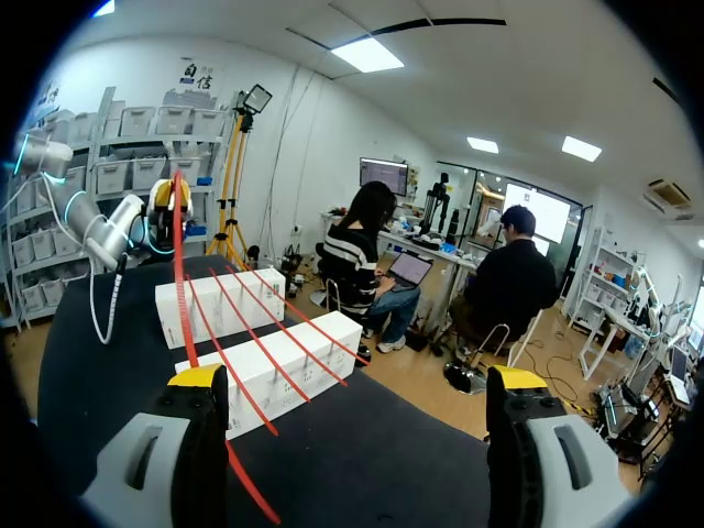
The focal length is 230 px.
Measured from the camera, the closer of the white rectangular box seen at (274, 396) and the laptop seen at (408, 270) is the white rectangular box.
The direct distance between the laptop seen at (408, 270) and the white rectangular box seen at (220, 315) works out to fifty-three inches.
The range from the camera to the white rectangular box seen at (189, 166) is fifty-one inches.
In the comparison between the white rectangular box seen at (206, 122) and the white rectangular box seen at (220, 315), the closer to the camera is the white rectangular box seen at (220, 315).
